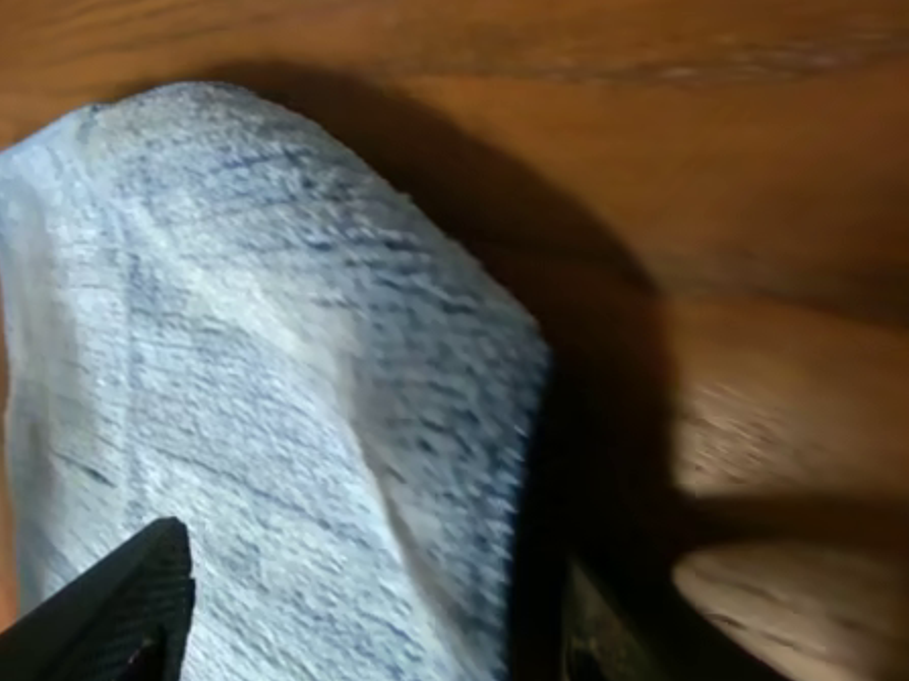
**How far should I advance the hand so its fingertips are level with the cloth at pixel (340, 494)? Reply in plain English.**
The forward offset of the cloth at pixel (340, 494) from the gripper's fingertips along the gripper's axis is 0.032 m.

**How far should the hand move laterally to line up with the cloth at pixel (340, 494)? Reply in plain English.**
Lining my fingers up with the cloth at pixel (340, 494) takes a sideways move of 0.005 m left.

